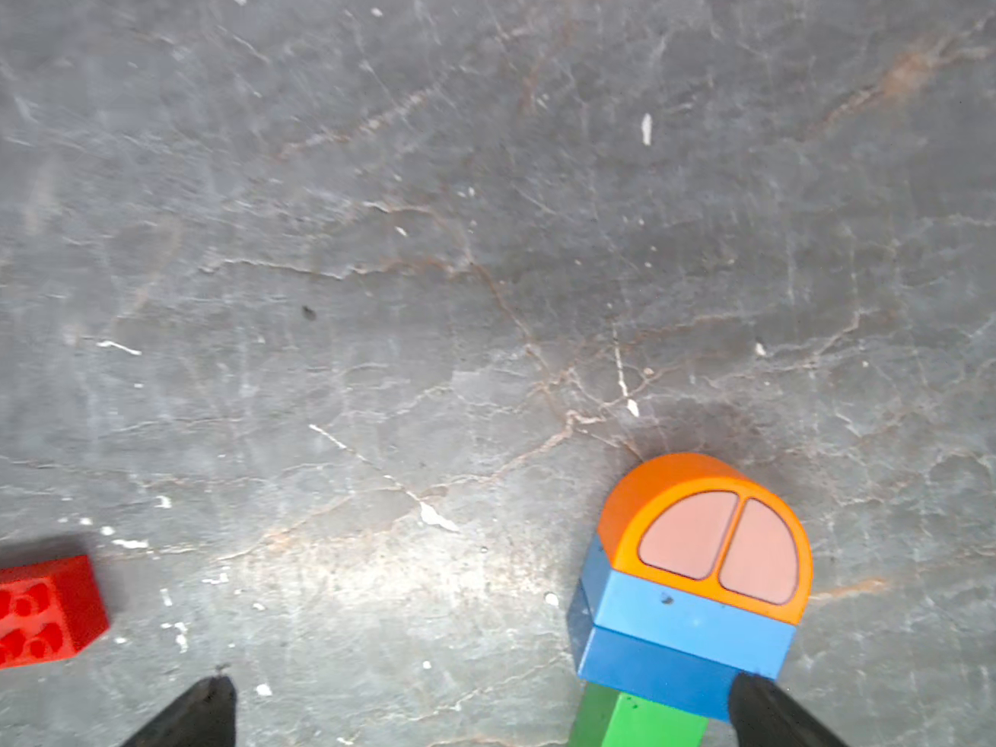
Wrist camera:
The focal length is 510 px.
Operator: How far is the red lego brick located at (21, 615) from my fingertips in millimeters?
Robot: 197
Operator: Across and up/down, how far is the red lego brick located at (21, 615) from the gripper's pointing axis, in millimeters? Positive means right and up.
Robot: -173, -59
